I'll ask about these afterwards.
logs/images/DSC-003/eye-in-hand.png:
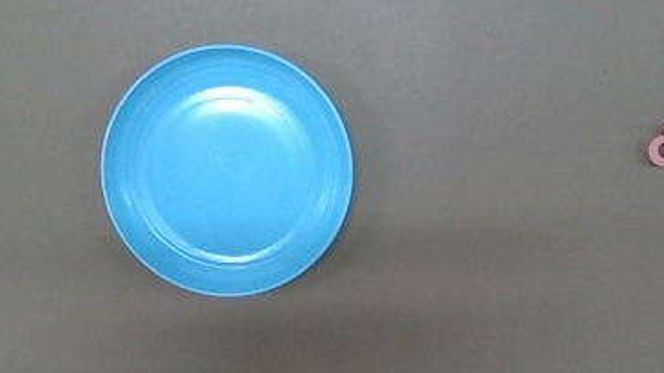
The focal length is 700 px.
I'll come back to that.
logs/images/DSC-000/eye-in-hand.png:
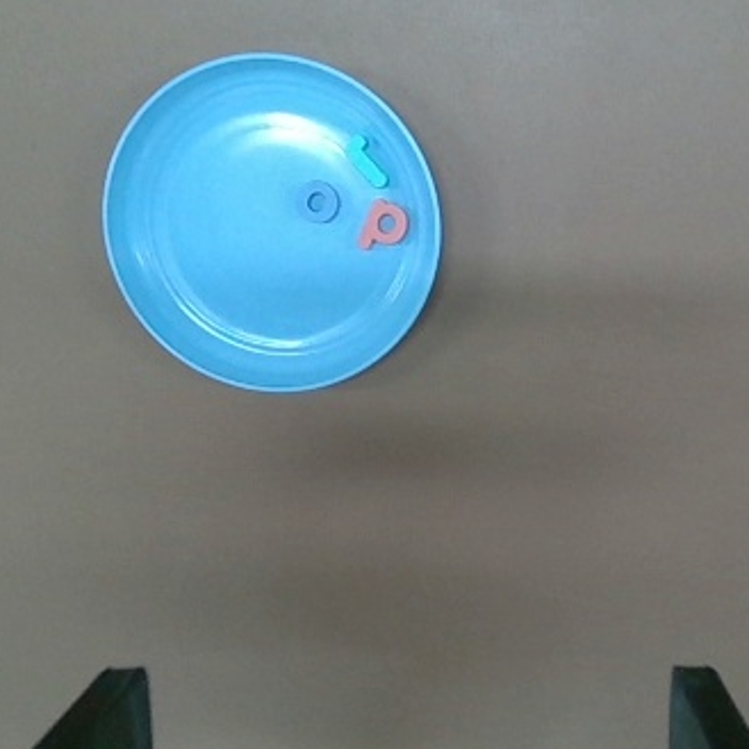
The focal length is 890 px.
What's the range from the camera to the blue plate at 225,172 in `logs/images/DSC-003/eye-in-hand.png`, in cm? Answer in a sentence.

The picture puts the blue plate at 225,172 in `logs/images/DSC-003/eye-in-hand.png` at a depth of 56.7 centimeters.

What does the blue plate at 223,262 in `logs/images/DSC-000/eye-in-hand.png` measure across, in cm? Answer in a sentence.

The breadth of the blue plate at 223,262 in `logs/images/DSC-000/eye-in-hand.png` is about 19.9 centimeters.

